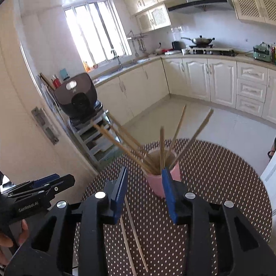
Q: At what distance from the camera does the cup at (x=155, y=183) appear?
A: About 0.27 metres.
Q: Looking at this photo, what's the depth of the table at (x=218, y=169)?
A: About 0.31 metres.
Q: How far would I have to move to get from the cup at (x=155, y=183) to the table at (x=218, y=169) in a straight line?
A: About 0.19 metres.
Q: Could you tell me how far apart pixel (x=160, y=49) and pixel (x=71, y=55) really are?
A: About 1.65 metres.
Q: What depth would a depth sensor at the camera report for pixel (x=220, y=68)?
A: About 1.21 metres.
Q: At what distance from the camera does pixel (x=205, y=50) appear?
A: About 1.28 metres.
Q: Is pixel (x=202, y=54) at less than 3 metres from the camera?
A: Yep.
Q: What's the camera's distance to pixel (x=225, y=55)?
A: About 1.09 metres.
